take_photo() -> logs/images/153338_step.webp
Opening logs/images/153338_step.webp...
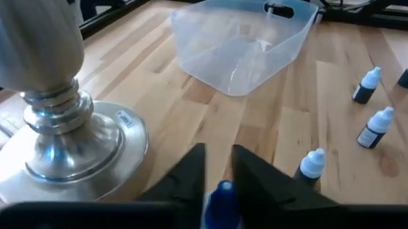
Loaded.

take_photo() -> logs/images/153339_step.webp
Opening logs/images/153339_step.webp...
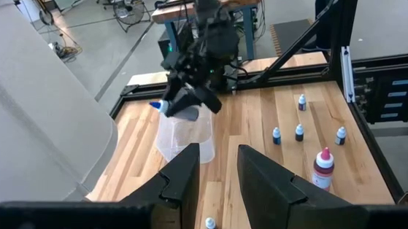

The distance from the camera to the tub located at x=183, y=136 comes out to 69 cm.
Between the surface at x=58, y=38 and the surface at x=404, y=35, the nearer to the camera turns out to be the surface at x=404, y=35.
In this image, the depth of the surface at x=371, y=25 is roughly 266 cm.
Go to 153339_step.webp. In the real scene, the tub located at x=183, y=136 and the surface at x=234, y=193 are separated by 23 cm, point to point.
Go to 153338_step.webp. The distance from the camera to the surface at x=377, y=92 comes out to 34 cm.
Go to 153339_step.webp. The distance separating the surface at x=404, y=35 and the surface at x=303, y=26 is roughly 102 cm.
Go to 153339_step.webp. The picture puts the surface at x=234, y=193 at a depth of 53 cm.
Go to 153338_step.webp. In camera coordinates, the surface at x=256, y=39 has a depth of 47 cm.
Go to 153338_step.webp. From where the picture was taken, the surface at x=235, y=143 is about 26 cm away.
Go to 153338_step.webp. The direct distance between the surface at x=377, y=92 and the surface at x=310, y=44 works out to 16 cm.
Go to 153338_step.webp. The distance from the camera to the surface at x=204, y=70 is 34 cm.
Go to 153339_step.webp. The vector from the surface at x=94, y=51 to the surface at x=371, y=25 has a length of 393 cm.
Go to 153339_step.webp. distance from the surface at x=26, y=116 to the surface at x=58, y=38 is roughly 525 cm
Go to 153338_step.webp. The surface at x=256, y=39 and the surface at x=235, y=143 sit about 28 cm from each other.
